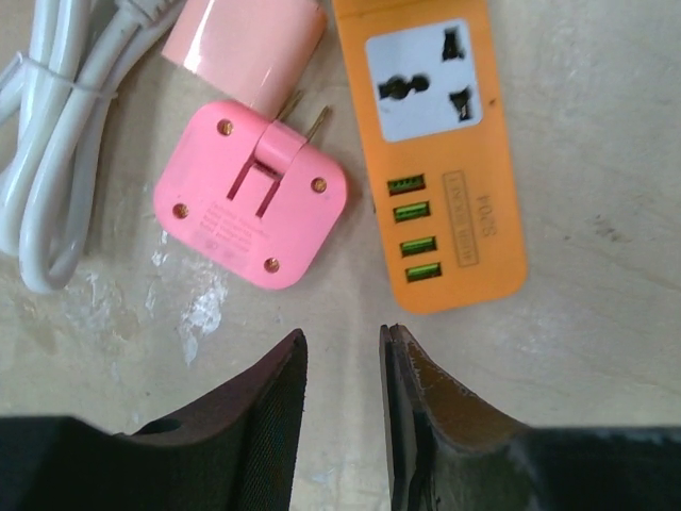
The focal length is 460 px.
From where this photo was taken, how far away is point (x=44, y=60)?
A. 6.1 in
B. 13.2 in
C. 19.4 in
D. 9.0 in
A
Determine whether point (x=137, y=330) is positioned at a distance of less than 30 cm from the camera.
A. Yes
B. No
A
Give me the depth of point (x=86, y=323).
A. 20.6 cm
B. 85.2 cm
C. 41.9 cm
A
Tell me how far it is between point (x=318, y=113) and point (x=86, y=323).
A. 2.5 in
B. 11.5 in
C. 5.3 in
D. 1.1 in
C
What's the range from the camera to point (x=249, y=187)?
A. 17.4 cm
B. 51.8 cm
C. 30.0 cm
A
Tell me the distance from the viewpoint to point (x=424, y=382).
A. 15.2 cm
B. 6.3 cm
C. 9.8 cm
C
